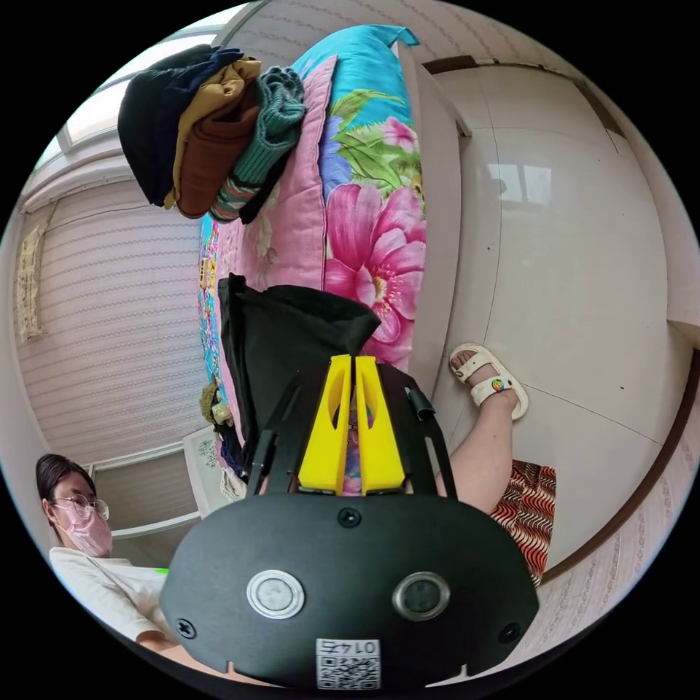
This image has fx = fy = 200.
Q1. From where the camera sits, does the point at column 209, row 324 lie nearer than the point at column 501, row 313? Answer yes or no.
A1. no

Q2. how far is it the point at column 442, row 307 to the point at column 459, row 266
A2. 20.2 centimetres

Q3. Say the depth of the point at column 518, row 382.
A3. 53.4 centimetres

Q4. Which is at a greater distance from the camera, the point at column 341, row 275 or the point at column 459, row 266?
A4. the point at column 459, row 266

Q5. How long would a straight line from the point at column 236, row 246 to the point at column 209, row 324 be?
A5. 81.4 centimetres

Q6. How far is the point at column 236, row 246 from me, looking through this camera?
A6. 47.4 centimetres

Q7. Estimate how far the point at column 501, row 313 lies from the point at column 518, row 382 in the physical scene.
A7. 23.2 centimetres

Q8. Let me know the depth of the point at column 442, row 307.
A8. 54.7 centimetres

